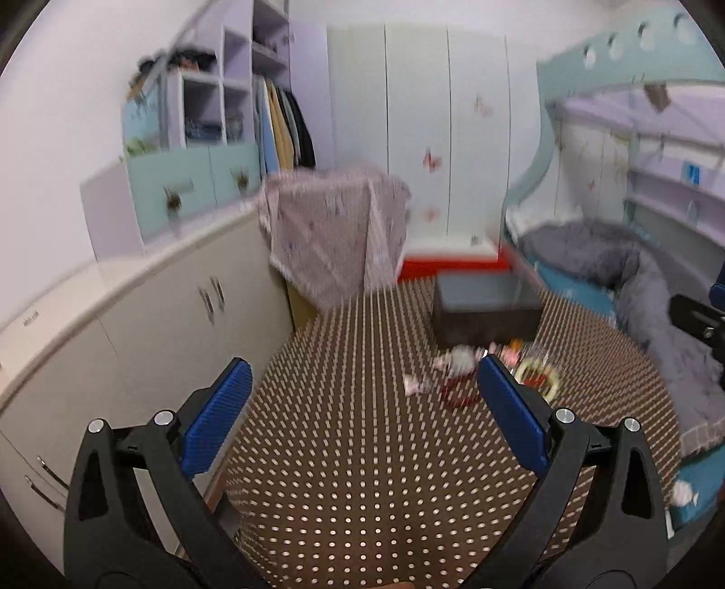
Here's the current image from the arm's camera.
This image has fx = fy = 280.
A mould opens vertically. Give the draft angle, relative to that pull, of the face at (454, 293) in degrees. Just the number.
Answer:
89
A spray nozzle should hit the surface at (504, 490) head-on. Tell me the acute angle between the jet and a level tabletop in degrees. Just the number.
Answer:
90
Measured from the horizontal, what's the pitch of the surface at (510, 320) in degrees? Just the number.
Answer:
89
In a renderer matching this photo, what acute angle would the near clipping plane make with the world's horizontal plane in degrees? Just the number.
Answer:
61
